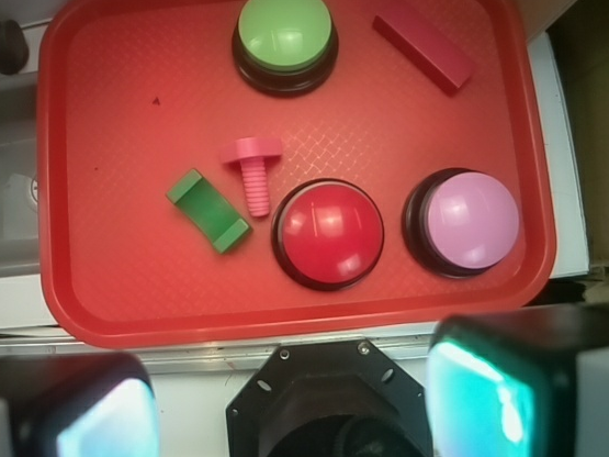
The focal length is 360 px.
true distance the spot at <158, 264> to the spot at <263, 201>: 102 mm
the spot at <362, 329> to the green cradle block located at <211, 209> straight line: 152 mm
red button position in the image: <329, 234>
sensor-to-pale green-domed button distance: 279 mm
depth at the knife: Not visible
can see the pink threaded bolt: Yes
